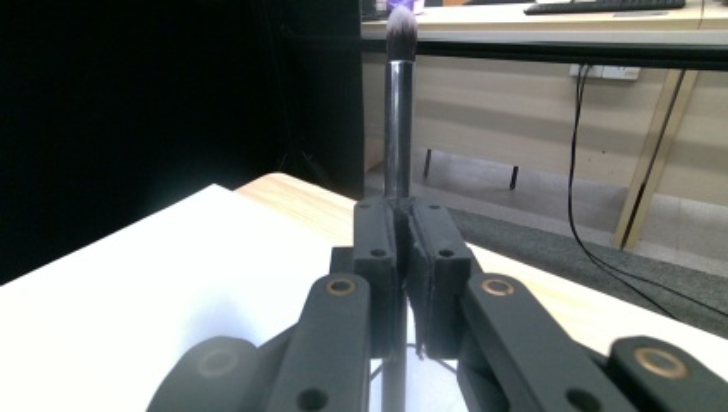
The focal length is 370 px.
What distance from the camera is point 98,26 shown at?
849mm

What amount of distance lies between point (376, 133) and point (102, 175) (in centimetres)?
112.7

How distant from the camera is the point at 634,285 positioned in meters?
1.194

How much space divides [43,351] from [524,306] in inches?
15.36

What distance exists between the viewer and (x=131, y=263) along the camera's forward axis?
1.289ft

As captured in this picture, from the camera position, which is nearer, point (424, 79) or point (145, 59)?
point (145, 59)

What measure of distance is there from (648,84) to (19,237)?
1618 mm

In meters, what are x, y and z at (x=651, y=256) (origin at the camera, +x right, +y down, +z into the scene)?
(0.996, 0.179, 1.279)

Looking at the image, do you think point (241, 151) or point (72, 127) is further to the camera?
point (241, 151)

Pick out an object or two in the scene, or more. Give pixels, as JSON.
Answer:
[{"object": "brush", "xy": [397, 121]}]

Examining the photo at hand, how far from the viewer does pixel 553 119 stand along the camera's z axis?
1229 millimetres

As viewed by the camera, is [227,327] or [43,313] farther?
[43,313]

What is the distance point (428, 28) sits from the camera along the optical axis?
1.277 m

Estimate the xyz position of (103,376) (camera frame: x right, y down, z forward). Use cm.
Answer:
(-19.5, 12.9, 27.7)

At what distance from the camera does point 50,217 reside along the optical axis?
33.59 inches

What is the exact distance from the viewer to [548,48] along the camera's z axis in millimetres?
804

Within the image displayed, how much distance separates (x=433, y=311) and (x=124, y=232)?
0.479 m

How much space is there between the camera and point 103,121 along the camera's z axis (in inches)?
35.39
